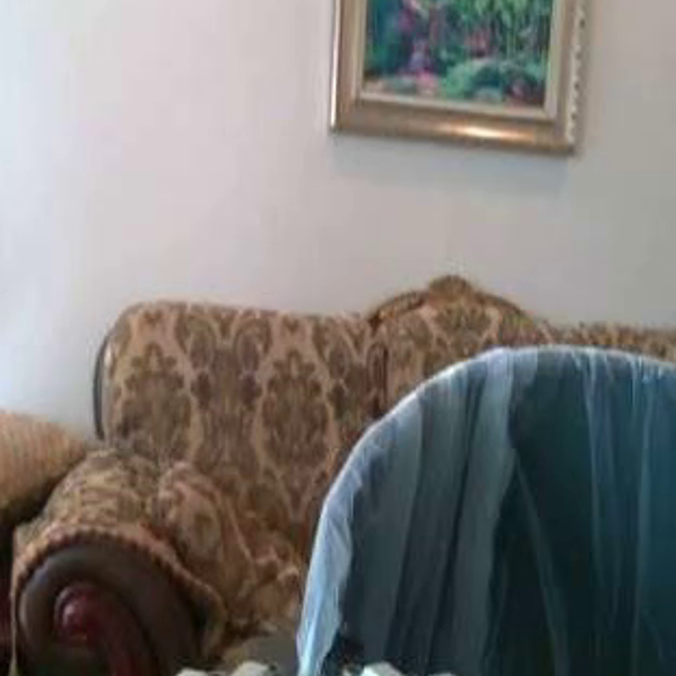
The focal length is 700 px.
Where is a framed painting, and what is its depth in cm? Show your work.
Position in the image: (460, 40)
Opposite edges: (335, 12), (586, 24)
Size in the image = √((586 - 335)² + (24 - 12)²) = 251 px
Real size ≈ 80.0 cm
Depth = focal length × real size / size in the image = 700 × 80.0 / 251 = 223.1 cm
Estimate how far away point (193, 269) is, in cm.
209.1
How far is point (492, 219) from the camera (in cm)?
222.8
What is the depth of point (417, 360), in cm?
189.5
